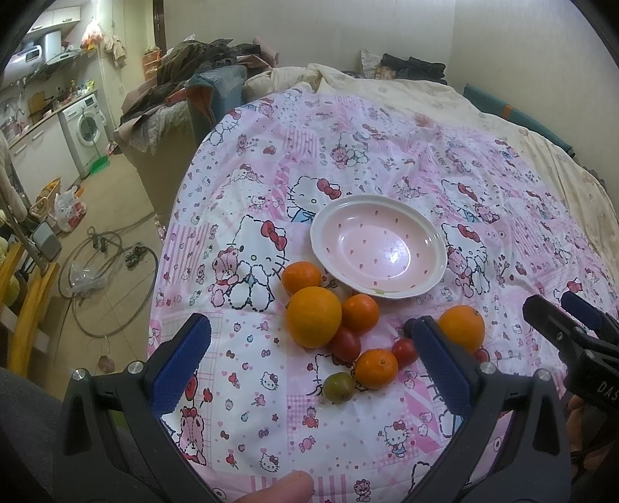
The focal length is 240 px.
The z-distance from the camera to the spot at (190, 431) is one hundred fifty-five millimetres.
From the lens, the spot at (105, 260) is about eight hundred eighty-four millimetres away.
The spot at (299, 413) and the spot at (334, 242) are two hundred thirty millimetres apart.
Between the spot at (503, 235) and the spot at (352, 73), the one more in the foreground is the spot at (503, 235).
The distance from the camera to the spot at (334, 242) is three hundred forty-one millimetres.
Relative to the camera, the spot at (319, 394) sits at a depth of one hundred ninety-nine millimetres.
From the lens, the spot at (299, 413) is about one hundred eighty-two millimetres away.
